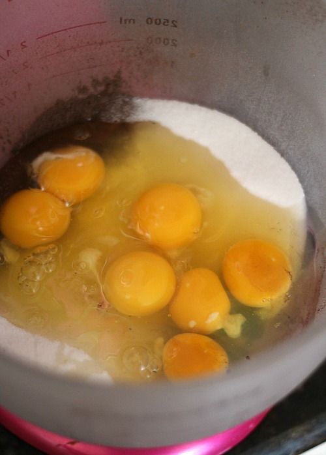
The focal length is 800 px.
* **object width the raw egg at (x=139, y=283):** 3.9 cm
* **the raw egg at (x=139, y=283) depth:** 42.8 cm
